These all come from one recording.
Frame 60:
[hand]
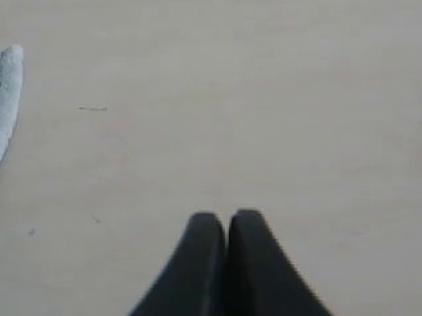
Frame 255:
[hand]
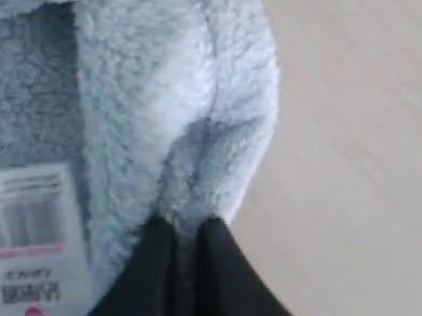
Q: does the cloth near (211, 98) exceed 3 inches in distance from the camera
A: yes
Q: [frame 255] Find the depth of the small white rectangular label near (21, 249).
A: roughly 5.0 inches
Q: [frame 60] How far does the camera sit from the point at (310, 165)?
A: roughly 15.5 inches
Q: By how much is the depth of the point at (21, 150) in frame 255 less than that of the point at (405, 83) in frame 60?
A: 12.4 inches
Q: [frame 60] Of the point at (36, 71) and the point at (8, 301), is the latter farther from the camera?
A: no
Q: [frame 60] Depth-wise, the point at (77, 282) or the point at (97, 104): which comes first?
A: the point at (77, 282)
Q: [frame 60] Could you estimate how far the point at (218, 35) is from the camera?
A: roughly 20.9 inches
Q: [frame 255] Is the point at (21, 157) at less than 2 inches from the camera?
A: no
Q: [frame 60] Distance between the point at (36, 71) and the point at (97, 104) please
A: roughly 3.3 inches
